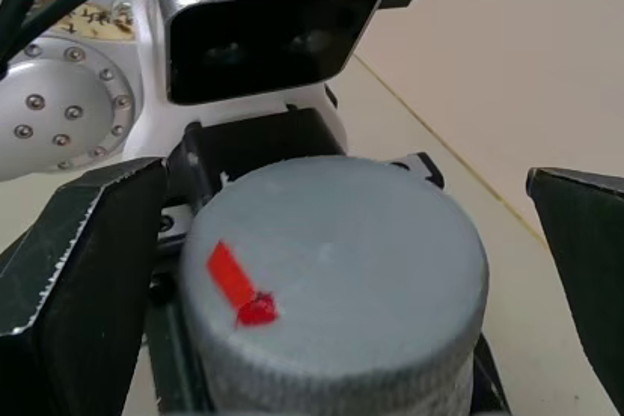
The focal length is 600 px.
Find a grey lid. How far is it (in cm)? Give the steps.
Position in the image: (368, 258)
Endpoints: (181, 285), (487, 285)
Size in pixels = 487 - 181 = 306 px
Real size ~ 4.7 cm
Distance from the camera = focal length * real size / size in pixels = 600 * 4.7 / 306 = 9.2 cm
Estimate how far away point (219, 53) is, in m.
0.117
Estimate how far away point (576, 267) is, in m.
0.088
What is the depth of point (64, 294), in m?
0.062
